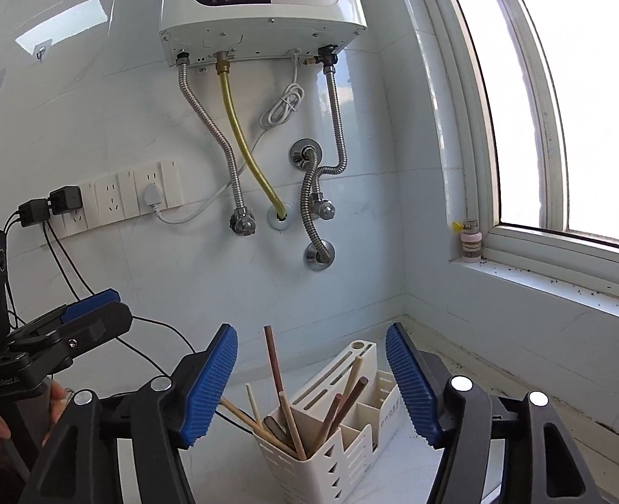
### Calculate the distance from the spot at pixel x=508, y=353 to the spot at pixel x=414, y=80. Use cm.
Just about 56.1 cm.

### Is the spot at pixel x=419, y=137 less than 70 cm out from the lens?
yes

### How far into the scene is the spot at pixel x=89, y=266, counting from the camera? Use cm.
Depth: 43.6 cm.

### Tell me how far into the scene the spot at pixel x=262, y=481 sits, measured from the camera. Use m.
It's 0.323 m away.

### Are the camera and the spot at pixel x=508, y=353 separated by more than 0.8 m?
no

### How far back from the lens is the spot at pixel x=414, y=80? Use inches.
It's 19.0 in away.

